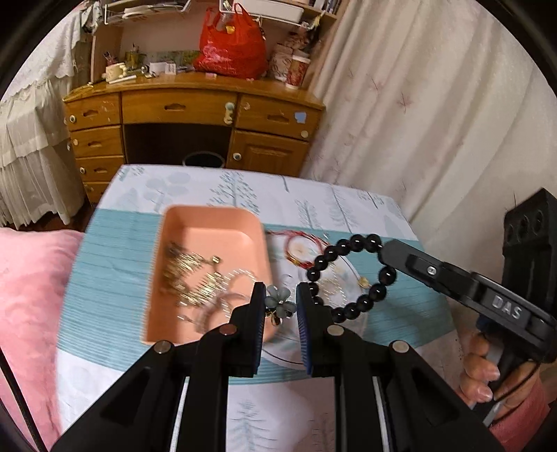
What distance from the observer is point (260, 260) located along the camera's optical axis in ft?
0.859

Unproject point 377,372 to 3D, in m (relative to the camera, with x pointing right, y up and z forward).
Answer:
(0.037, -0.051, 0.061)

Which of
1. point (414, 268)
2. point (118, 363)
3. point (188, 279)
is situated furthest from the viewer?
point (188, 279)

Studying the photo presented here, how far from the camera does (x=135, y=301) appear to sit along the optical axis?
0.207 meters

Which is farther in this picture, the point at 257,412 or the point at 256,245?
the point at 256,245

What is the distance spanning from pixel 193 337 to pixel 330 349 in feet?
0.617

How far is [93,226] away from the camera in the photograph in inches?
9.55

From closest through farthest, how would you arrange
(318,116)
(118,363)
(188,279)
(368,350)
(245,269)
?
(368,350) → (118,363) → (188,279) → (245,269) → (318,116)

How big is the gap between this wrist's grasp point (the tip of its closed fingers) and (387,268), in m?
0.087

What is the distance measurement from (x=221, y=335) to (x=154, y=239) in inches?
9.77

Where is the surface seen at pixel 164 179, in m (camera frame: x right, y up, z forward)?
(-0.205, 0.102, 0.343)

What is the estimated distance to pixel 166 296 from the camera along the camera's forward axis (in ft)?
0.721

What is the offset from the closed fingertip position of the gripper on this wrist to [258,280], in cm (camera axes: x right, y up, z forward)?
(-2.4, -2.2, 13.7)

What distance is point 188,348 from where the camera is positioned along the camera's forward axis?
0.070m

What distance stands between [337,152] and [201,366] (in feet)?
2.640

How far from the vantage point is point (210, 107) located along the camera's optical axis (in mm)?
685

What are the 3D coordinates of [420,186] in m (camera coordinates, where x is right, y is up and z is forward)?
(0.360, 0.125, 0.442)

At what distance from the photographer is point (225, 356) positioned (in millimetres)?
65

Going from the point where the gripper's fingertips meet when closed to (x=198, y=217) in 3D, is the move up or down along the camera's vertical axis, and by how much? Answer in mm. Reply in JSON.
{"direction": "up", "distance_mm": 60}

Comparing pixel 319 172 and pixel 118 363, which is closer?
pixel 118 363

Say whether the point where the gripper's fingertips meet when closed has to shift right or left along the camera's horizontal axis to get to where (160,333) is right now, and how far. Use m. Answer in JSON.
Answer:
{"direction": "left", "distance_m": 0.122}

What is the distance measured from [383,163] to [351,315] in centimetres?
57.4

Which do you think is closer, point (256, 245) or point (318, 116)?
point (256, 245)

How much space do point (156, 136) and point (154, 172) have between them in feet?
2.703

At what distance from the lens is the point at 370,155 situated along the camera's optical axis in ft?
1.889

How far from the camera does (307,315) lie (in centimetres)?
9.1

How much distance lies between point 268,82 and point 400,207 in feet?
2.678
